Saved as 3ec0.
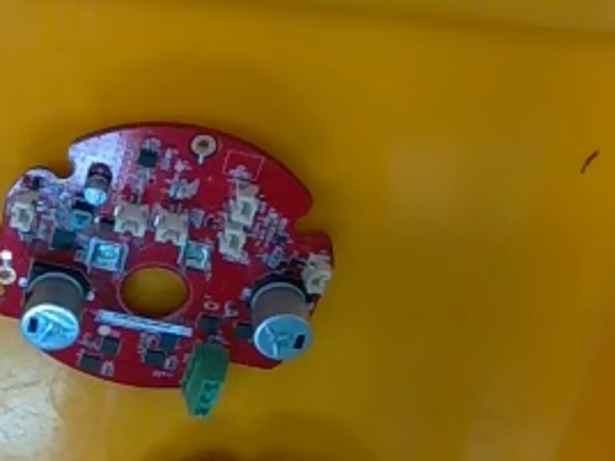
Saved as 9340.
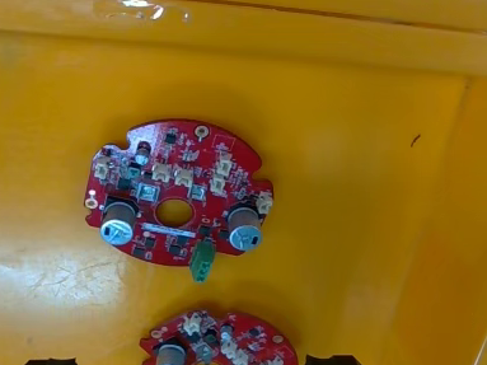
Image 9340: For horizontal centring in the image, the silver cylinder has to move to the right.
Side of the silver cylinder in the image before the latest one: left.
